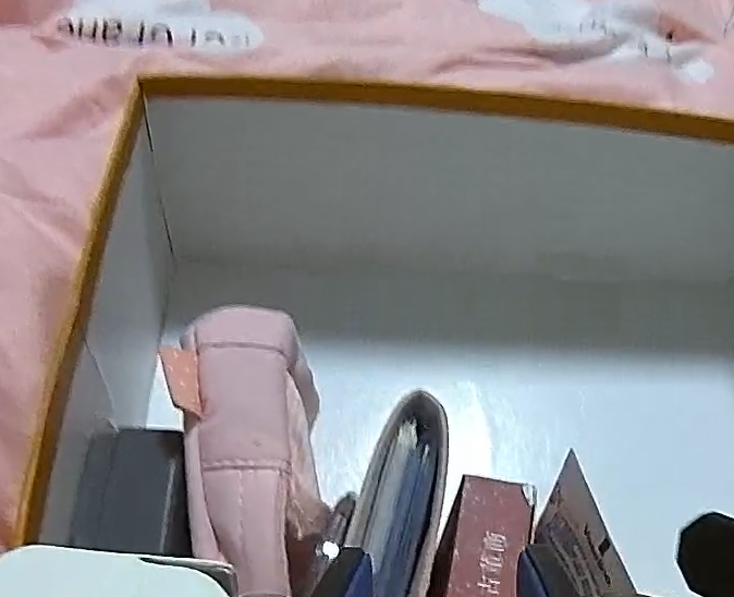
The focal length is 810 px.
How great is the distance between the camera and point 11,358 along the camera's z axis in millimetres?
280

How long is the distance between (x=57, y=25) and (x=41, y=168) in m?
0.220

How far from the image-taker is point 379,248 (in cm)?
39.3

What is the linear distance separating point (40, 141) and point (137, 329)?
4.61 inches

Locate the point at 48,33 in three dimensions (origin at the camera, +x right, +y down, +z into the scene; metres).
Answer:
(-0.221, -0.184, 0.510)

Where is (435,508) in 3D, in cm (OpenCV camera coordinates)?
(1.9, 6.1, 23.1)

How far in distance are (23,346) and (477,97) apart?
0.201 meters

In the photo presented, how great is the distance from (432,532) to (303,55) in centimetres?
38.5

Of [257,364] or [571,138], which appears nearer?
[257,364]

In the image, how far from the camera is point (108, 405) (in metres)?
0.284

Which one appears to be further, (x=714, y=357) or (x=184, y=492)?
(x=714, y=357)

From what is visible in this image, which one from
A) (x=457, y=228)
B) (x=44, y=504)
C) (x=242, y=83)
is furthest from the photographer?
(x=457, y=228)

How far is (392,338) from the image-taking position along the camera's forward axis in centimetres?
38.4

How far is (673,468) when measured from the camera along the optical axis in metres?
0.344

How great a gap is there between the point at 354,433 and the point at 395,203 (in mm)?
105

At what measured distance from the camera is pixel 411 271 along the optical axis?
1.333 ft

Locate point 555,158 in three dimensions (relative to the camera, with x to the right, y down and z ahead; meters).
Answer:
(0.081, -0.062, 0.343)

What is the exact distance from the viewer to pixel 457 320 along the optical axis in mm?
392

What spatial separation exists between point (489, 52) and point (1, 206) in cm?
37.6

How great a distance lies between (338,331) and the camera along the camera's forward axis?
0.384 m

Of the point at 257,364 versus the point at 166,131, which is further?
the point at 166,131

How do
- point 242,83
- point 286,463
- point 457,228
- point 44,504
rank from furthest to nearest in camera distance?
point 457,228, point 242,83, point 286,463, point 44,504

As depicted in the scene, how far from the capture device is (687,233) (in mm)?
375
